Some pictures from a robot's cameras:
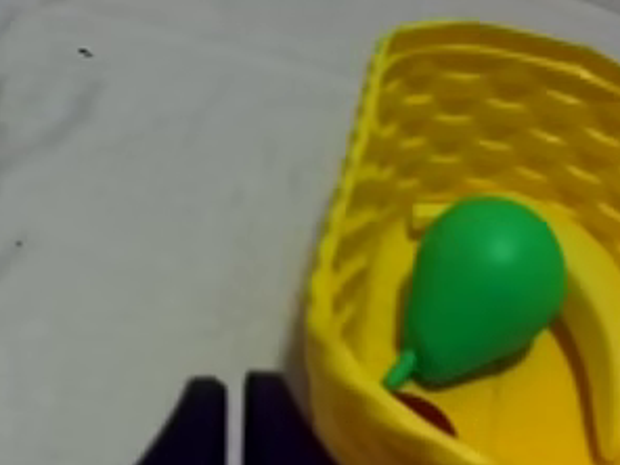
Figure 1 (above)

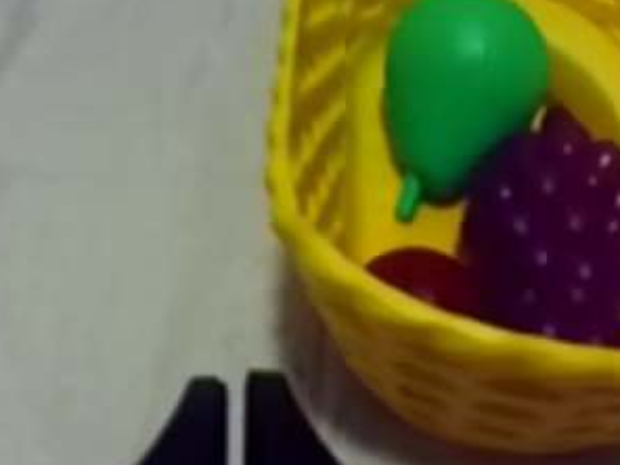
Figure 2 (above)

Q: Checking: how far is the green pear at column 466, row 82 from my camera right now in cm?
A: 28.1
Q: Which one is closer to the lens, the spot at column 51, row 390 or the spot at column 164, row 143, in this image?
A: spot at column 51, row 390
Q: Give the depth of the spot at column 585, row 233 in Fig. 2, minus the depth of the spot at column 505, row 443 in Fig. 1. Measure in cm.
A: -6.3
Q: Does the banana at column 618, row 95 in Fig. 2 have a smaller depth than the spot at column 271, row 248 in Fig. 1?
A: yep
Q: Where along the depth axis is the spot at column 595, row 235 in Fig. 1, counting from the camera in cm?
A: 38.1
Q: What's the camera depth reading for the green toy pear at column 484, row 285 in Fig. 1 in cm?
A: 31.4
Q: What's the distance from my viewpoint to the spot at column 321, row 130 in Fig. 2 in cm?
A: 27.0
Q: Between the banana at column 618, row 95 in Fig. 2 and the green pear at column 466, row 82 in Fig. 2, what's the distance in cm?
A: 7.6
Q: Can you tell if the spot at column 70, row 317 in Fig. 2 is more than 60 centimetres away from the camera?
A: nope
